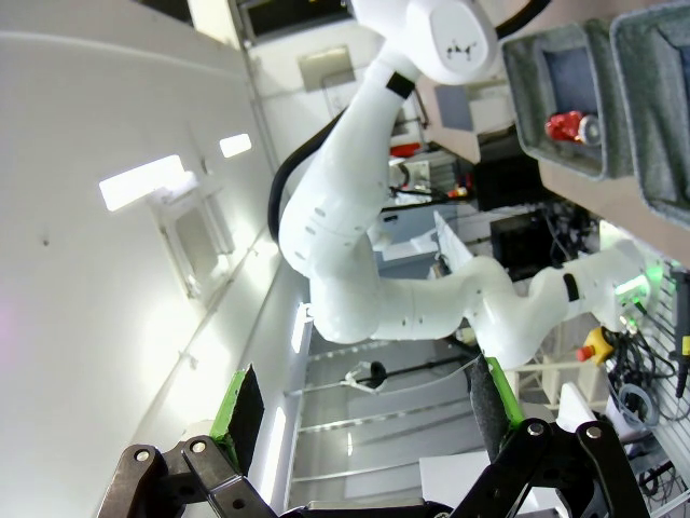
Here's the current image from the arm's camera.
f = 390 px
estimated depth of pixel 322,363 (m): 4.44
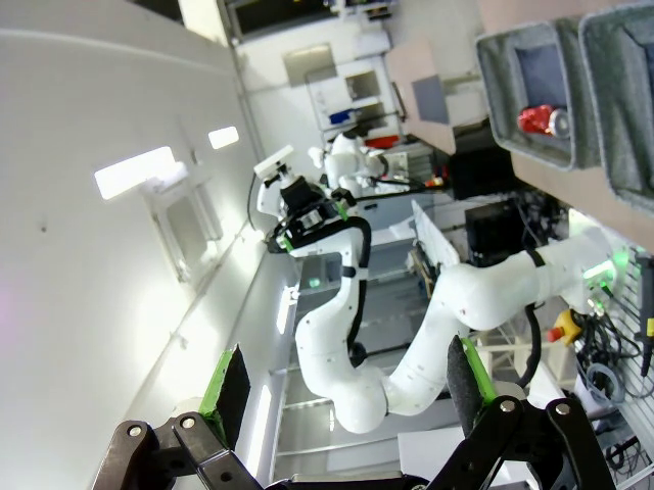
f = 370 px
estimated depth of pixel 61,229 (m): 1.55
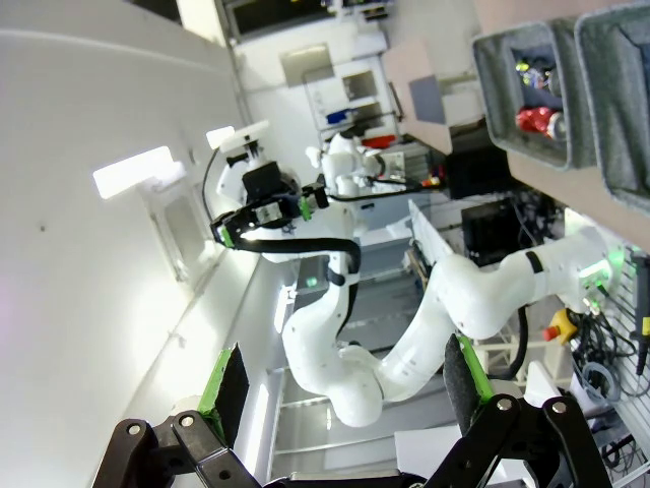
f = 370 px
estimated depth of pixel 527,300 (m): 0.70
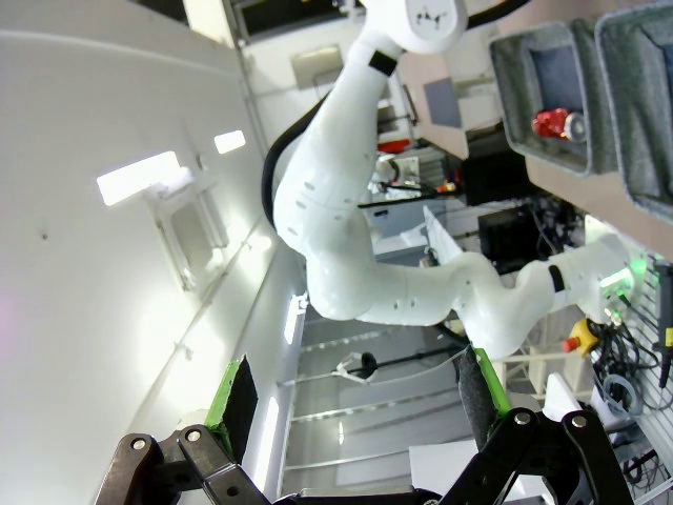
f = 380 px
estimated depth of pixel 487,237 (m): 2.71
